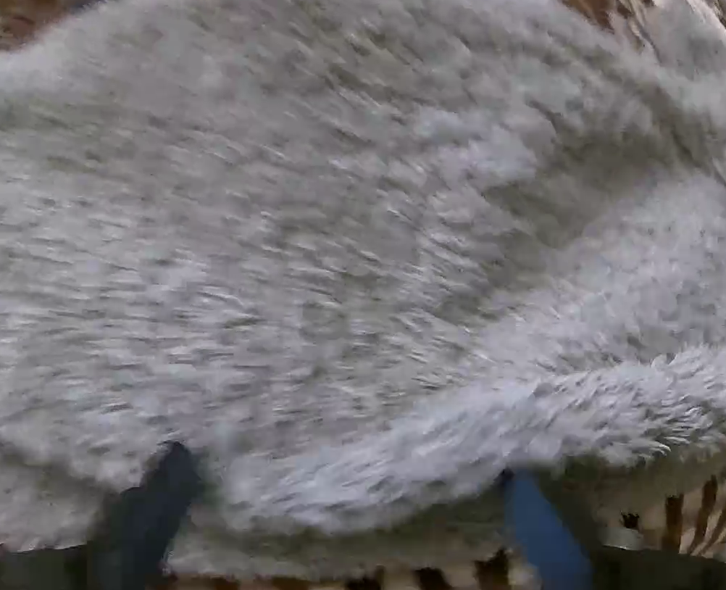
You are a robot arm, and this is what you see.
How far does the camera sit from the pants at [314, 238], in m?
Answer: 0.153 m.
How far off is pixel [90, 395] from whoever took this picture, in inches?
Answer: 5.2 in.
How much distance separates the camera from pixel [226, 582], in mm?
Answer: 150 mm.
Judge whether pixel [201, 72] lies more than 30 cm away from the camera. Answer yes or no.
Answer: No.
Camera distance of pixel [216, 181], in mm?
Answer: 151 mm.
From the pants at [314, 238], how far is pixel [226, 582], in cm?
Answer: 14.4 cm.
